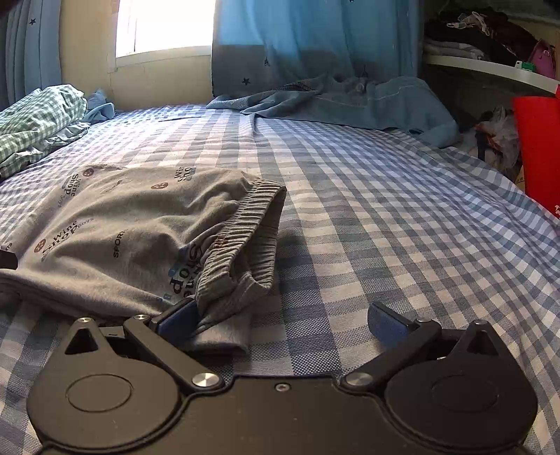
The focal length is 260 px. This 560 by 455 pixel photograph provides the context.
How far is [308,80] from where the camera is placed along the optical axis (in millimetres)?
988

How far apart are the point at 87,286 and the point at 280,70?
122.7 centimetres

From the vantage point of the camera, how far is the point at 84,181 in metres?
0.262

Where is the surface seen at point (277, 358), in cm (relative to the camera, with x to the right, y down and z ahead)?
(-0.4, 6.7, 14.0)

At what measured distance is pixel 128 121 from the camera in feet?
2.474

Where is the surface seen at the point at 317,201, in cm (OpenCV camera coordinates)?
(3.9, -4.7, 30.4)

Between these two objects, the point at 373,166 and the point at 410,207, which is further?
the point at 373,166

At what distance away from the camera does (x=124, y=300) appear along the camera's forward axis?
13.7 cm

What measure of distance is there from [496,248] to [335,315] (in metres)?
0.259

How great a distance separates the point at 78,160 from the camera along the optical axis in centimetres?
42.9

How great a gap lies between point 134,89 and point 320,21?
938mm

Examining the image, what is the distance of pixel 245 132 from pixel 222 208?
43.4 centimetres

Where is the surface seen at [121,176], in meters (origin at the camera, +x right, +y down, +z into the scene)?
(-0.189, -0.075, 0.257)

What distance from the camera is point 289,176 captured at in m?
0.364

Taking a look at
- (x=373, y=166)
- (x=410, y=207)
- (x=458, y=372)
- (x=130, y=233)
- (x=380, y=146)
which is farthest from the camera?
(x=380, y=146)

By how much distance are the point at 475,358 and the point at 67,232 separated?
0.289 meters

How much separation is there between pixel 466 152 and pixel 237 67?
1.003m

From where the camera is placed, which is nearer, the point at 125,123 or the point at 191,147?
the point at 191,147

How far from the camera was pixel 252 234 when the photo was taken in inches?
6.96

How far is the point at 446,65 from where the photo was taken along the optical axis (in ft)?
2.644

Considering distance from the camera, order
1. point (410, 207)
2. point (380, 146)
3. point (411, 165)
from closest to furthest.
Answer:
point (410, 207)
point (411, 165)
point (380, 146)

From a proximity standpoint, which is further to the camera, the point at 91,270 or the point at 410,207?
the point at 410,207

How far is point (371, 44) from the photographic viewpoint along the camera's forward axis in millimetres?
980
